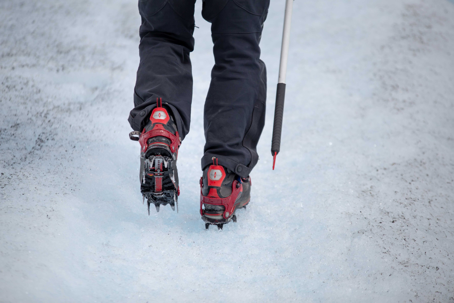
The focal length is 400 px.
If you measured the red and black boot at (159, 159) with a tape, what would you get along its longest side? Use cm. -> 28.4 centimeters.
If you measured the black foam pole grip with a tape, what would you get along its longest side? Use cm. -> 20.3 centimeters.
